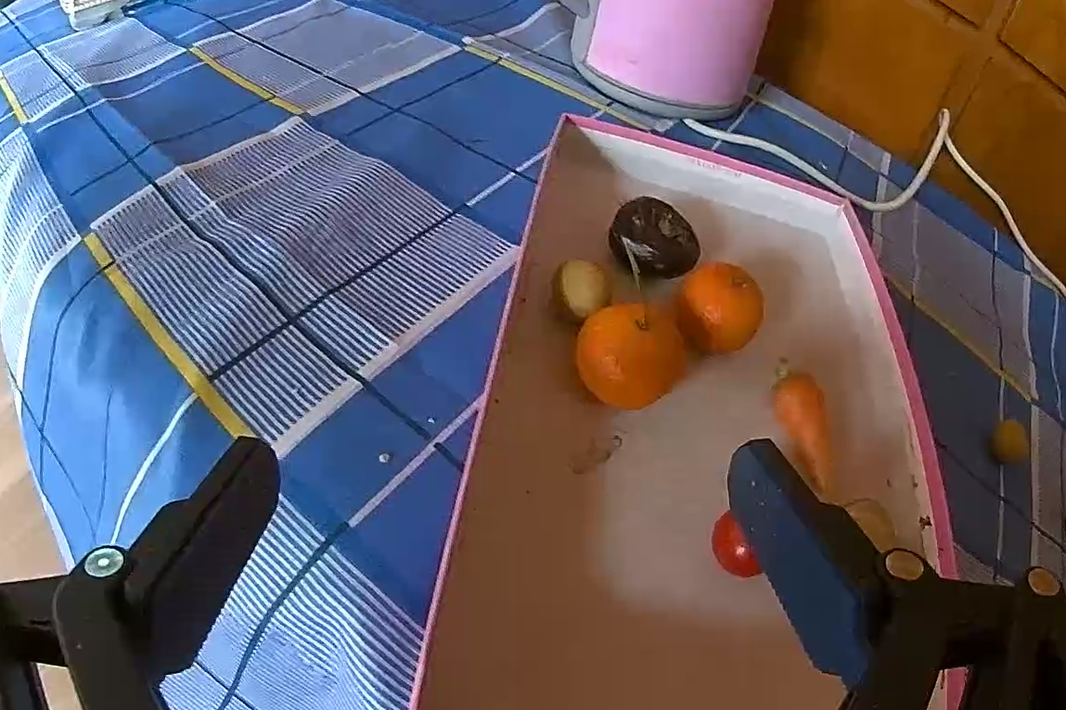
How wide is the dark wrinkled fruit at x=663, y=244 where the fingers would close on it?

4.4 centimetres

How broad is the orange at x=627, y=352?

3.9 centimetres

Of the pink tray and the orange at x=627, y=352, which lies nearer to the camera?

The pink tray

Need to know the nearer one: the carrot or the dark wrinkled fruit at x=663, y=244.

The carrot

